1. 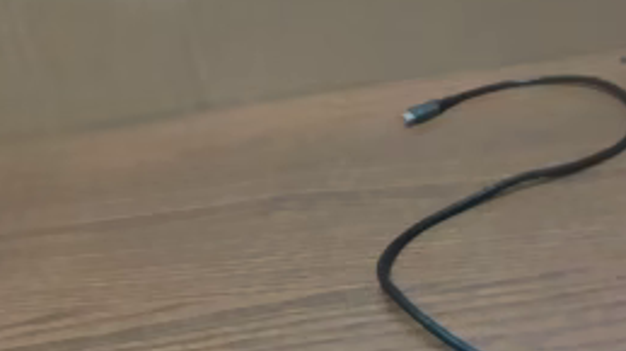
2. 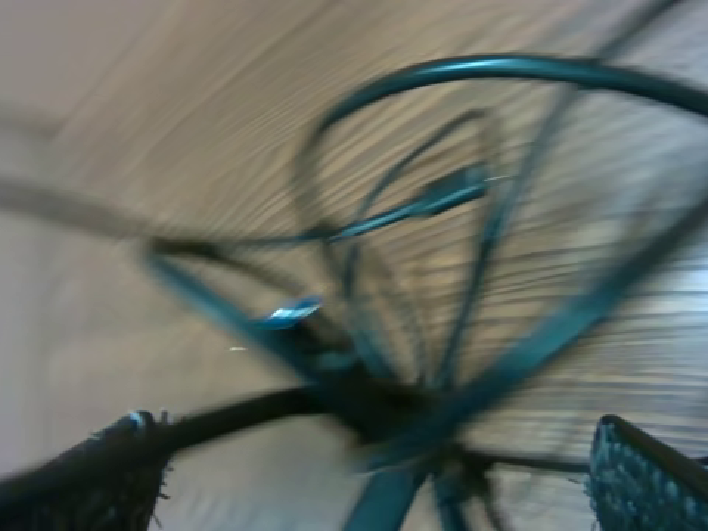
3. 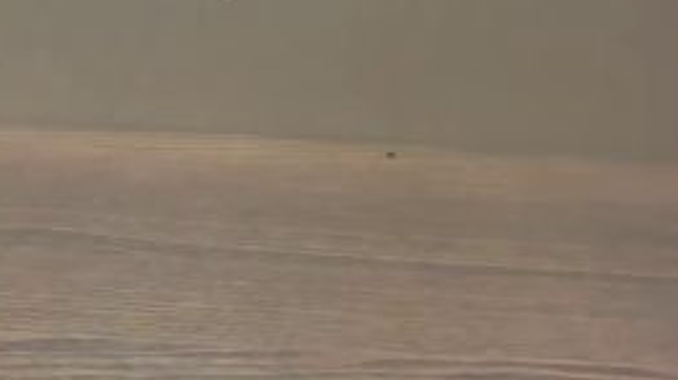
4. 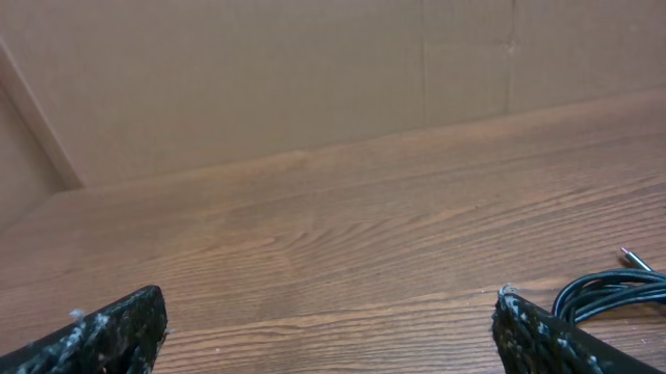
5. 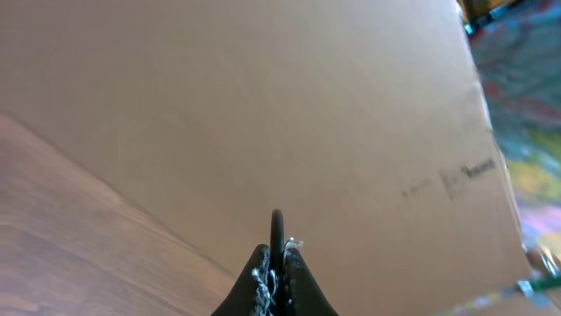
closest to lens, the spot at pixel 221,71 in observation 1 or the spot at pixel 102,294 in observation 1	The spot at pixel 102,294 in observation 1.
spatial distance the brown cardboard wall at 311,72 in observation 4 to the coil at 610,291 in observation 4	0.48 metres.
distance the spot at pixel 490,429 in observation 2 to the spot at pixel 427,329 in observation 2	0.06 metres.
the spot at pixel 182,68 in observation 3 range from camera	0.61 metres.
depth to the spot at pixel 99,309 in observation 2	0.67 metres.
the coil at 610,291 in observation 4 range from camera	0.25 metres.
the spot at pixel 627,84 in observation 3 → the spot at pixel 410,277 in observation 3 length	0.27 metres.
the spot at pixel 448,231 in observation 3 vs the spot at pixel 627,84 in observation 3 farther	The spot at pixel 627,84 in observation 3.
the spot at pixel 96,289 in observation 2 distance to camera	0.68 metres.
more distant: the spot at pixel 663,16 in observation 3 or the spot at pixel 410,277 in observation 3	The spot at pixel 663,16 in observation 3.
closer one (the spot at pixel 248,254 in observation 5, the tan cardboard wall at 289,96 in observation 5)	The tan cardboard wall at 289,96 in observation 5.
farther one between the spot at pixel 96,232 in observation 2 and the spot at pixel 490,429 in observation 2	The spot at pixel 96,232 in observation 2.
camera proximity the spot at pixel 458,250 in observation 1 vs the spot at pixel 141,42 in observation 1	The spot at pixel 458,250 in observation 1.
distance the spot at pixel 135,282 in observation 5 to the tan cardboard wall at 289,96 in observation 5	0.45 metres.
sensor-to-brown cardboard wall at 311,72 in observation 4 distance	0.56 metres.
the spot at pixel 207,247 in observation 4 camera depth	0.41 metres.
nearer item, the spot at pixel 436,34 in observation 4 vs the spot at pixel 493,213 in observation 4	The spot at pixel 493,213 in observation 4.
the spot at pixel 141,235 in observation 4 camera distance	0.47 metres.
